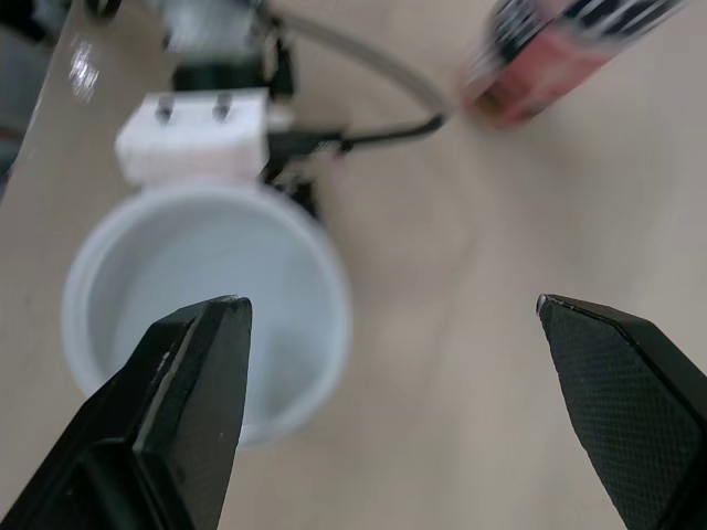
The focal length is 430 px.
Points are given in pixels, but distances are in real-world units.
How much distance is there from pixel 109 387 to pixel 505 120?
0.273 m

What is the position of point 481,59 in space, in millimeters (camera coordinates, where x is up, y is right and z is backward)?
(119, 72, -248)

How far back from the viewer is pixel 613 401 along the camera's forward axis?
0.243ft

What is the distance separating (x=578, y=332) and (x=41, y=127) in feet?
0.920

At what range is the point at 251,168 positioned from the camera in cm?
13.8

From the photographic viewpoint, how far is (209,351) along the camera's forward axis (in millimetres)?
70

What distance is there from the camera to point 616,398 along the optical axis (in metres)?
0.073

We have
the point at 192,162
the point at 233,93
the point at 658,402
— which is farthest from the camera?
the point at 233,93

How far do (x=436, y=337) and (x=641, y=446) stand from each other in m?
0.197

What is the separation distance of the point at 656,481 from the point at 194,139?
0.137m

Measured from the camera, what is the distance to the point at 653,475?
6.4 cm

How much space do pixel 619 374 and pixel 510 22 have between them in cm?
20.7

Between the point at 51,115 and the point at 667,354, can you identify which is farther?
the point at 51,115

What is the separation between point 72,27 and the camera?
0.244m

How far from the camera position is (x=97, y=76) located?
9.68 inches

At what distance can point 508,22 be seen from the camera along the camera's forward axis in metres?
0.219

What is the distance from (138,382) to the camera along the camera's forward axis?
60 mm

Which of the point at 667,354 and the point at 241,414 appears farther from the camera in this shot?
the point at 241,414

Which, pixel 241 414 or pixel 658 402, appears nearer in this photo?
pixel 658 402

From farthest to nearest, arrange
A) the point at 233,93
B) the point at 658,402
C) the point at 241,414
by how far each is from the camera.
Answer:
the point at 233,93
the point at 241,414
the point at 658,402

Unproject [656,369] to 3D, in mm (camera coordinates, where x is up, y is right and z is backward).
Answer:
(-16, 45, -64)

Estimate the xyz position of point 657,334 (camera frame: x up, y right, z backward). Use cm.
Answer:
(-1.1, 5.0, -7.1)
